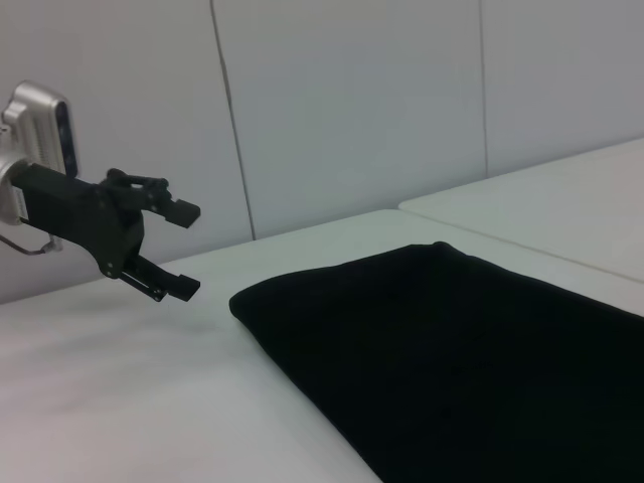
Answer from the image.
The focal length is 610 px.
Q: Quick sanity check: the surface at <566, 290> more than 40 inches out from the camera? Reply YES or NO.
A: NO.
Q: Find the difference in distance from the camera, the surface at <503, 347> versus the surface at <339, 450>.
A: Approximately 3.2 inches.
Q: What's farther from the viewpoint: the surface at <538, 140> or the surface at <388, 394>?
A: The surface at <538, 140>.
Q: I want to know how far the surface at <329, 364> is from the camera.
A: Approximately 16.9 inches.
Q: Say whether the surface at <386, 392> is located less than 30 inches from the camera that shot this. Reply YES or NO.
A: YES.
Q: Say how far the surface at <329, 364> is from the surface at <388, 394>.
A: Approximately 2.4 inches.
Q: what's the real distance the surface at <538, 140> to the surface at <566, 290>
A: Approximately 20.9 inches.
